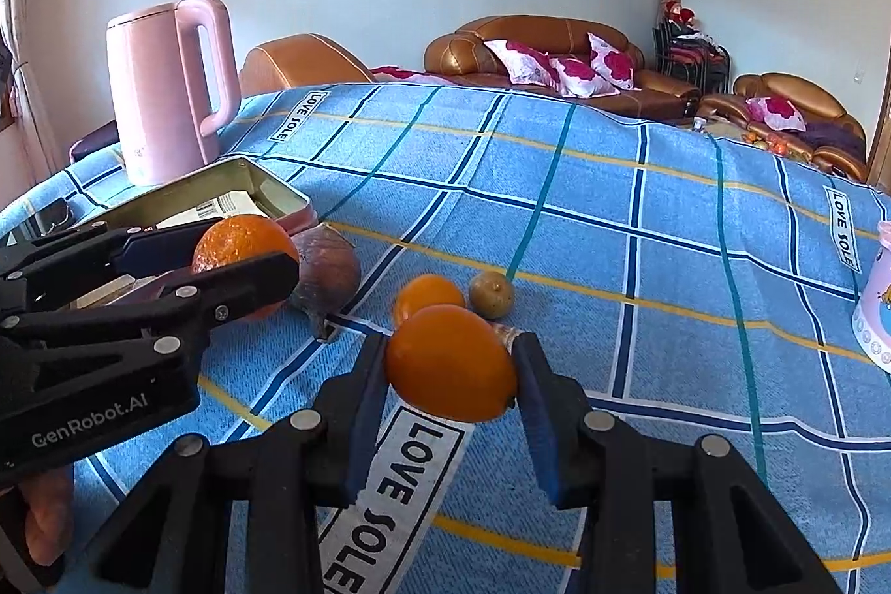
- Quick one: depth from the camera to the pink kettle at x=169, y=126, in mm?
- 373 millimeters
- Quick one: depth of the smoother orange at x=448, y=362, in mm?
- 103 millimeters
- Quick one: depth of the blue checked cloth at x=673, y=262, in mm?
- 253 millimeters
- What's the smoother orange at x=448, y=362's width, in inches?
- 1.5 inches
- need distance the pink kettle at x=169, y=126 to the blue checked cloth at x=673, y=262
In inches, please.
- 20.5 inches
